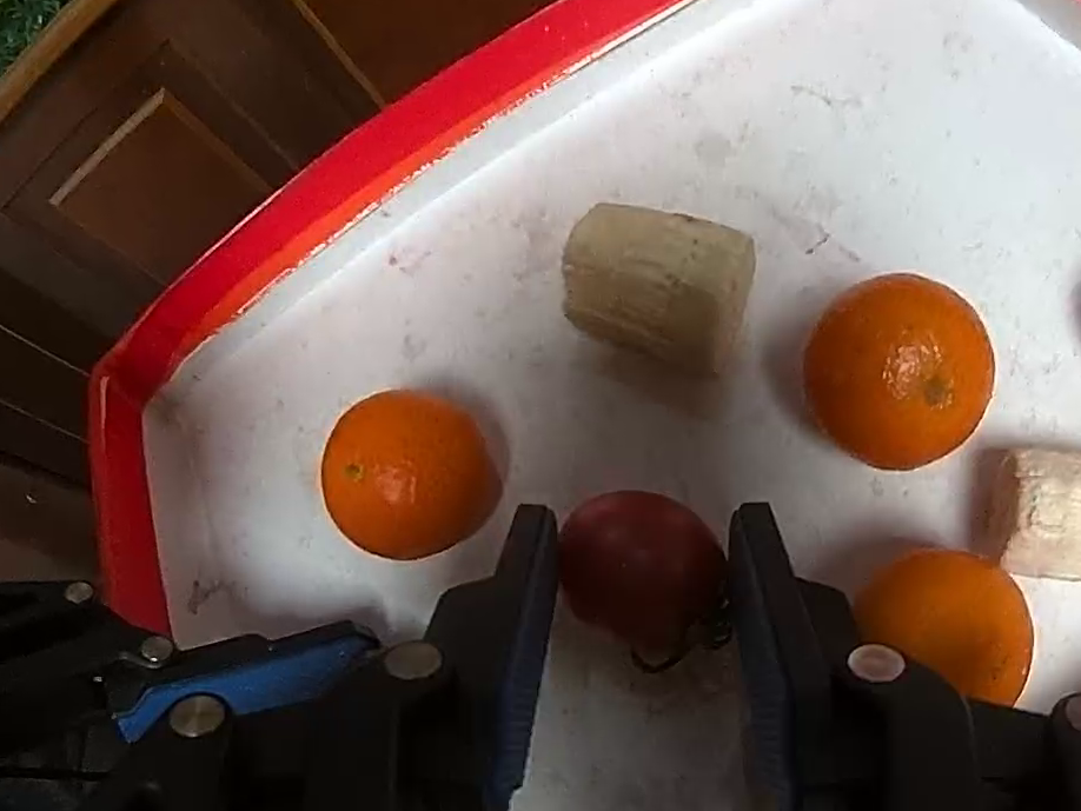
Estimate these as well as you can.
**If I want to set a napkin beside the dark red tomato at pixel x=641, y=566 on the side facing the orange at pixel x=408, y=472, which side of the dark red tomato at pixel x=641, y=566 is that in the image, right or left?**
left

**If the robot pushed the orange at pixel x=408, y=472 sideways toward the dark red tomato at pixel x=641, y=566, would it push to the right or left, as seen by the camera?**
right

